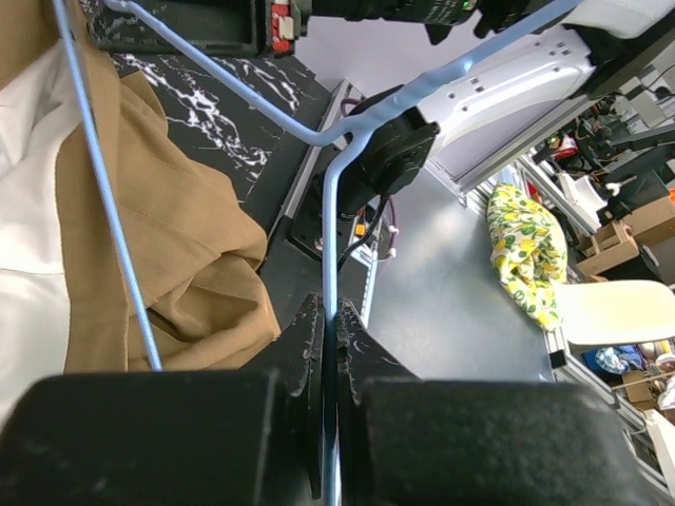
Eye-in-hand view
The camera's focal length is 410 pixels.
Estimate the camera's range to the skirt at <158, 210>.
About 28.8 centimeters from the camera.
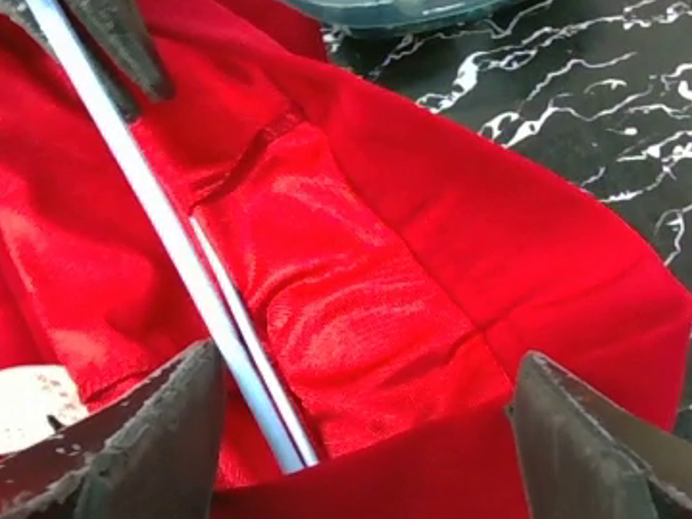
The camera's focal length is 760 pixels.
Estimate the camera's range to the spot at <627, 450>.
About 8.9 centimeters from the camera.
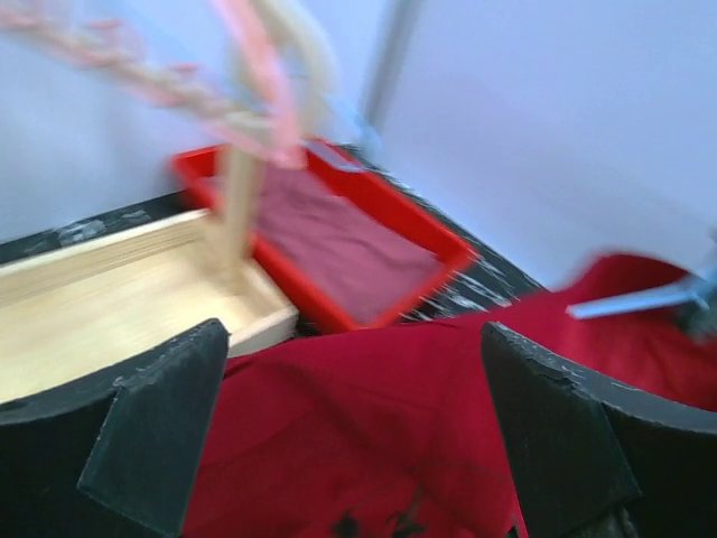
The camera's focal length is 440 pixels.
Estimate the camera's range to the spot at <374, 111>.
About 99.6 centimeters from the camera.
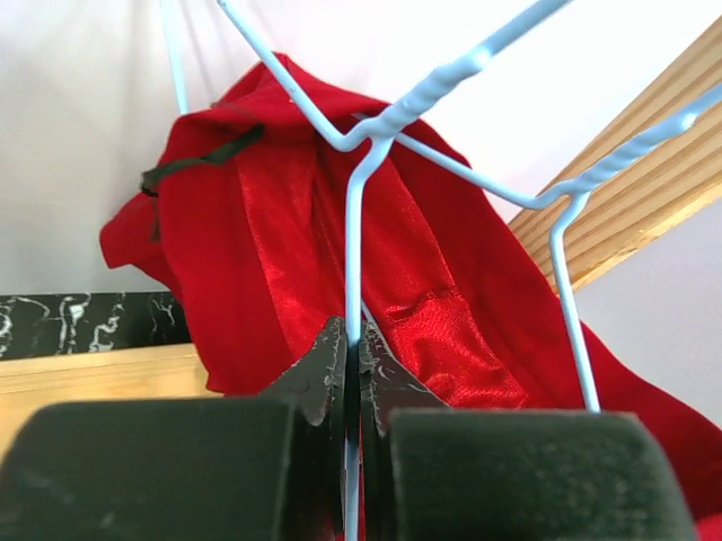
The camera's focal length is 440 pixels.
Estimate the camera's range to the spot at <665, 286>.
About 68.7 centimeters from the camera.
